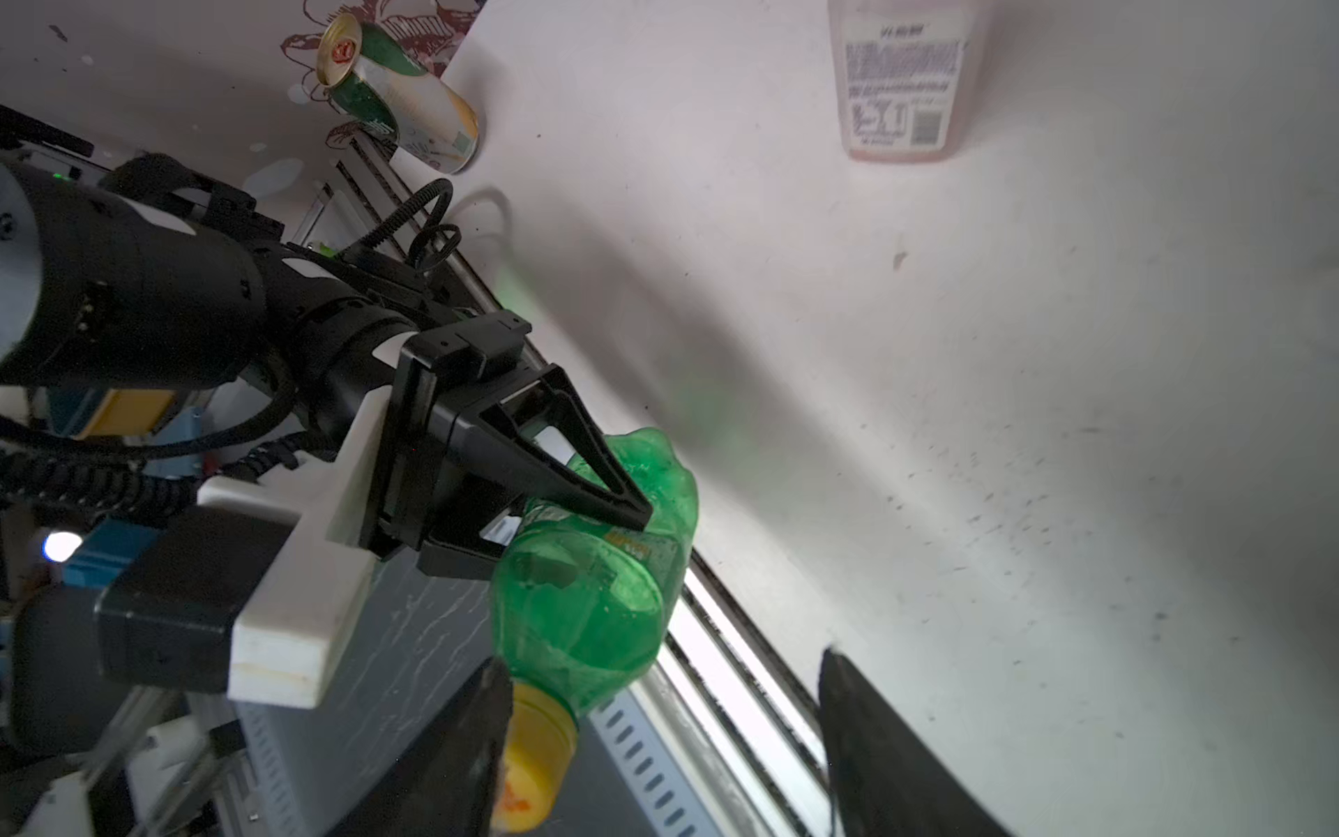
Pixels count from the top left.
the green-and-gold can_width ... 65 mm.
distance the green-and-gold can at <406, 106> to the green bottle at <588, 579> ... 408 mm.
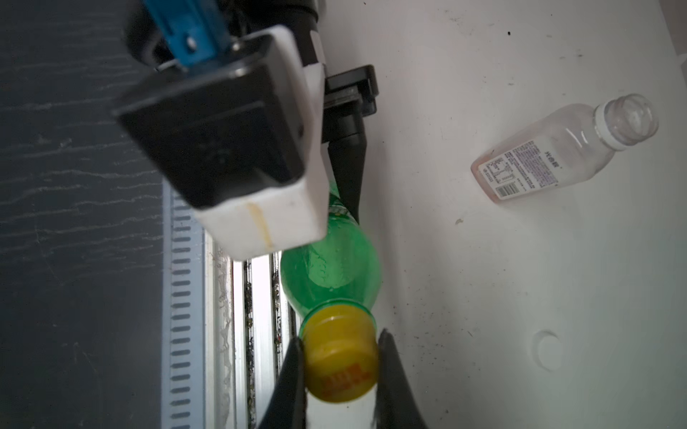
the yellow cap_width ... 25 mm.
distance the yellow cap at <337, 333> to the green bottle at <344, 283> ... 32 mm.
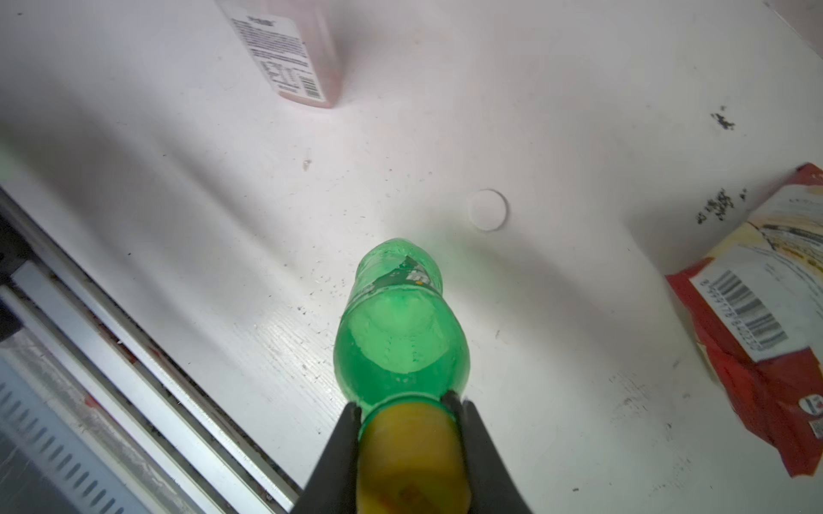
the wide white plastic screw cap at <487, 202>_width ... 40 mm.
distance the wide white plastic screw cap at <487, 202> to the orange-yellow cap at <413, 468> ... 264 mm.
